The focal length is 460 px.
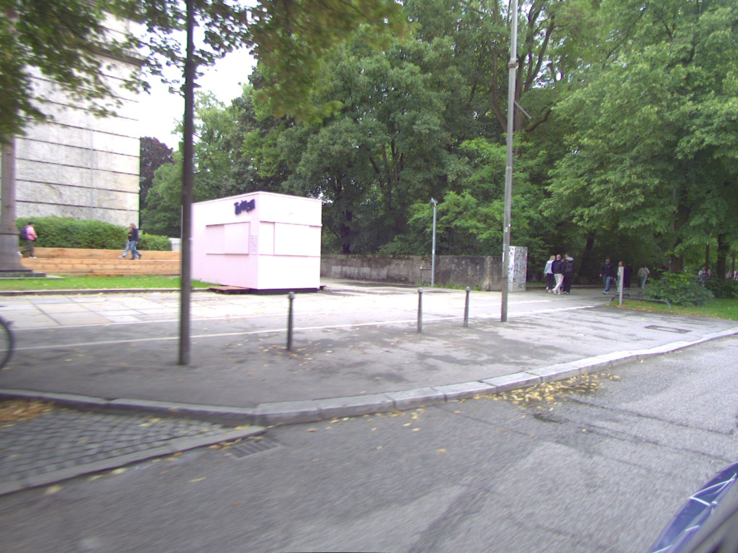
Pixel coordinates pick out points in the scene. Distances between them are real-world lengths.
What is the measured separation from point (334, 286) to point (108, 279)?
28.4ft

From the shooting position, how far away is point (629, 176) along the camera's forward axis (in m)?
16.3

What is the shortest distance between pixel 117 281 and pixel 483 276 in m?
14.6

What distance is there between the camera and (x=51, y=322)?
7775 mm

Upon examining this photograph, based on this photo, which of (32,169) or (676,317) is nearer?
(676,317)

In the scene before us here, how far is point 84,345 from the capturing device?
6154mm

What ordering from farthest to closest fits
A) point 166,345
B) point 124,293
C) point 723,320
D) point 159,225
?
point 159,225, point 723,320, point 124,293, point 166,345

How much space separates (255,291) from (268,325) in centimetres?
589

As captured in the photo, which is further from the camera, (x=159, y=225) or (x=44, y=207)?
(x=159, y=225)

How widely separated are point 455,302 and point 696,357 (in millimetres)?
7245

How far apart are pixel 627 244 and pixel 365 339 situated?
32385mm

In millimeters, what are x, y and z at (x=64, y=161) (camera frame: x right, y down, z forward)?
(-17242, -6290, 24724)

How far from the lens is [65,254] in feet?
64.6

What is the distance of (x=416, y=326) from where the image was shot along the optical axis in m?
9.42

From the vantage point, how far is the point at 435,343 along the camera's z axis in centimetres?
792

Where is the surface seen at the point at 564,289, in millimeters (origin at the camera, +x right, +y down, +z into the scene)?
(8745, 560, 21296)

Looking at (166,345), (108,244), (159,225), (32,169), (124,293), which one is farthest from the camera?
(159,225)

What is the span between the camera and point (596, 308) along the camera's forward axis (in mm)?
15289

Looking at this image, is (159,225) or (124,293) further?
(159,225)

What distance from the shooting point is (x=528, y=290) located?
2171 centimetres

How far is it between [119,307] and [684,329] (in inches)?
522

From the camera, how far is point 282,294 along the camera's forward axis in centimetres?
1456

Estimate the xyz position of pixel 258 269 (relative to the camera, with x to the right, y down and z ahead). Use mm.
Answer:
(-3421, -209, 14019)
